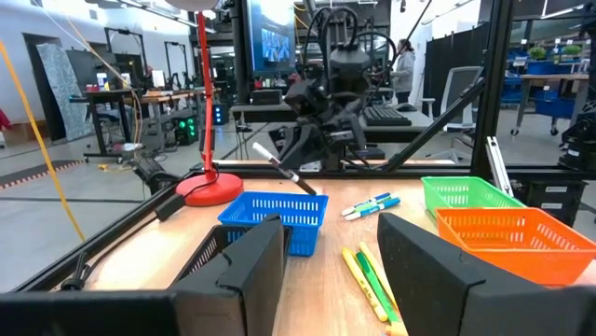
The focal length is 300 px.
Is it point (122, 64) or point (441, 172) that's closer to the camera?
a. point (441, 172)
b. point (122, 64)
a. point (441, 172)
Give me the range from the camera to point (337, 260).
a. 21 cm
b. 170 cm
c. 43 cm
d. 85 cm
c. 43 cm
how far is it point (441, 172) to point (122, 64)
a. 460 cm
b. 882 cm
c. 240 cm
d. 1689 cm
a. 460 cm
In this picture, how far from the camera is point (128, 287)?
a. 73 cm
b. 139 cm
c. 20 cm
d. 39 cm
d. 39 cm
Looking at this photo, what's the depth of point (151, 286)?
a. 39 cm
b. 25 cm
a. 39 cm
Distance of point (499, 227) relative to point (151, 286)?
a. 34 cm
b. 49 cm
b. 49 cm
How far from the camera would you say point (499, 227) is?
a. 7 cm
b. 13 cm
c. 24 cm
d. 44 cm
d. 44 cm
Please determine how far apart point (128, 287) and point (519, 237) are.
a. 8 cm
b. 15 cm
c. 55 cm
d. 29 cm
c. 55 cm
